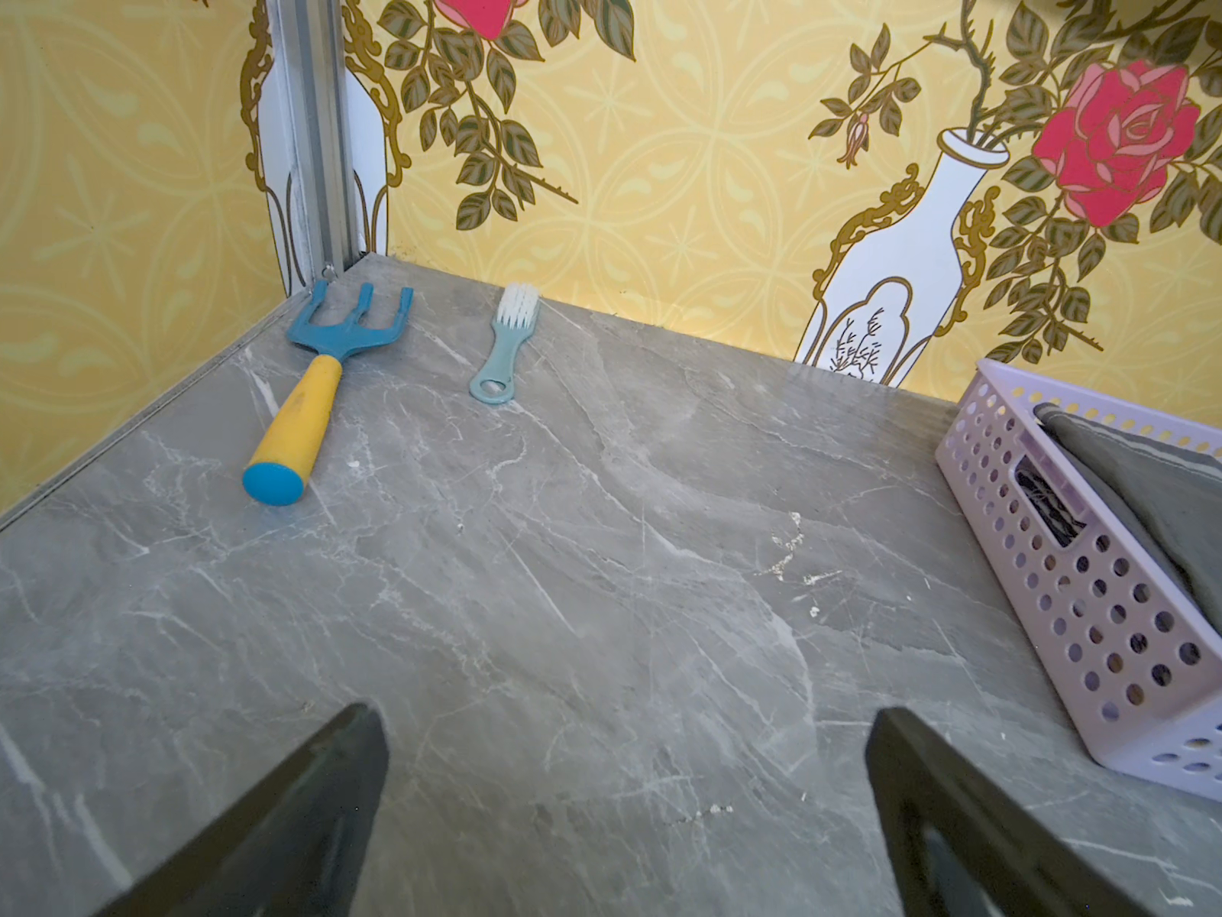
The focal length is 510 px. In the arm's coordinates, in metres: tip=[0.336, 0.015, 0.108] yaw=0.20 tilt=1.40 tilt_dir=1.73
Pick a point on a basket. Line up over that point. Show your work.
Basket: at (1181, 717)
Spot straight below the gripper: (543, 910)
Offset right in the image ≈ 0.248 m
Offset up in the image ≈ 0.058 m
Image right, in the arm's axes = (cos(yaw), sin(yaw)) = (cos(0.20), sin(0.20)) = (0.980, 0.199)
Image up, in the arm's axes = (-sin(yaw), cos(yaw)) = (-0.199, 0.980)
Move = offset right × image right + offset up × image up = 0.248 × (0.980, 0.199) + 0.058 × (-0.199, 0.980) = (0.231, 0.106) m
Goal = tip + move = (0.336, 0.015) + (0.231, 0.106) = (0.567, 0.121) m
Length of the move = √(0.231² + 0.106²) = 0.254 m
Lined up already (within 0.02 m)? 0.254 ≥ 0.02, so no
